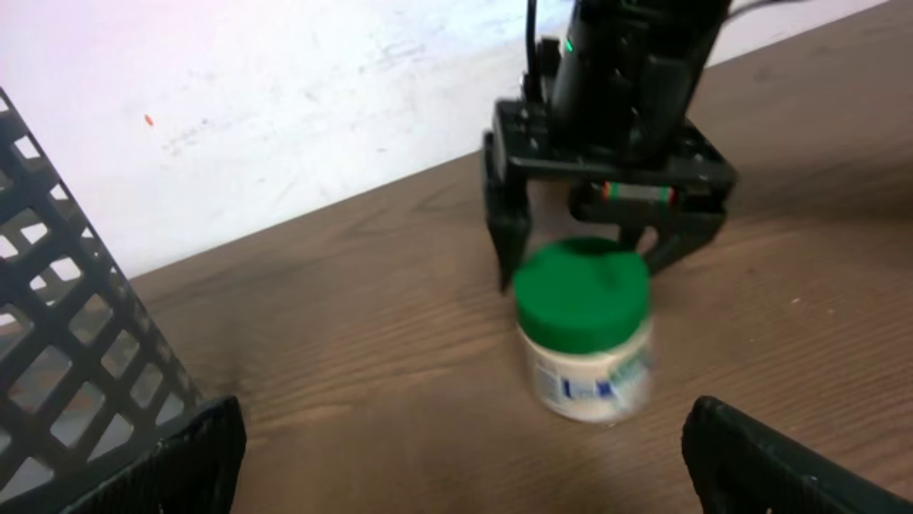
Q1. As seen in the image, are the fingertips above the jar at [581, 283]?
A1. no

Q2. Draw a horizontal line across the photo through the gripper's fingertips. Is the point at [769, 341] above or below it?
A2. above

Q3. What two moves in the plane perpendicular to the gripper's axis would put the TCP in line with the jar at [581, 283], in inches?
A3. right 2.4 inches / down 1.7 inches

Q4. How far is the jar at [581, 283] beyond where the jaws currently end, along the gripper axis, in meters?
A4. about 0.133 meters

